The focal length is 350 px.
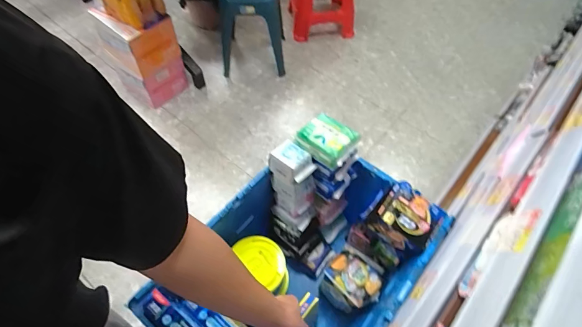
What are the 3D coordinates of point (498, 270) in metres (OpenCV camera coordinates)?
(0.217, 0.112, 0.361)

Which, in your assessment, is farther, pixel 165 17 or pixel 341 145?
pixel 165 17

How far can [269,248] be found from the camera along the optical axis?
82.1 cm

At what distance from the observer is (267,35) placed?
220.0cm

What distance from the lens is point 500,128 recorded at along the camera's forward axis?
1668 mm

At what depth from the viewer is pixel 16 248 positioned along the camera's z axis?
490mm

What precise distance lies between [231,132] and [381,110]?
861mm

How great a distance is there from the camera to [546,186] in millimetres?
410

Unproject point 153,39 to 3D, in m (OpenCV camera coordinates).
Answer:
(-0.674, -0.607, 1.697)

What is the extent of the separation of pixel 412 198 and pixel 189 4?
2085 millimetres

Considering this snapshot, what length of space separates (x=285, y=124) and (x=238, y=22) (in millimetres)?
767

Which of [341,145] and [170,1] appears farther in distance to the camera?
[170,1]

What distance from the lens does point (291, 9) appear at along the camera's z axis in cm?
236.7

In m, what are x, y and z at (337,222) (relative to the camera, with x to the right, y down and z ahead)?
(0.141, 0.178, 1.053)

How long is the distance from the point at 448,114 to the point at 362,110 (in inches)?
23.14

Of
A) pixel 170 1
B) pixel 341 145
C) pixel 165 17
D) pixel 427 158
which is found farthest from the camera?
pixel 170 1

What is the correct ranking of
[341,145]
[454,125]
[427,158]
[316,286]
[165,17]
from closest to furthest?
1. [341,145]
2. [316,286]
3. [165,17]
4. [427,158]
5. [454,125]

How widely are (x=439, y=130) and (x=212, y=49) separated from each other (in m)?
1.48

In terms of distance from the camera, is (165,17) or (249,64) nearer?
(165,17)

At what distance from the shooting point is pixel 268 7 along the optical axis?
177.9 centimetres

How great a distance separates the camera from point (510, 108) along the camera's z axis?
174.8 centimetres

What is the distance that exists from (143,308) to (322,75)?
1732mm

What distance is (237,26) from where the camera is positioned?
218.8 cm
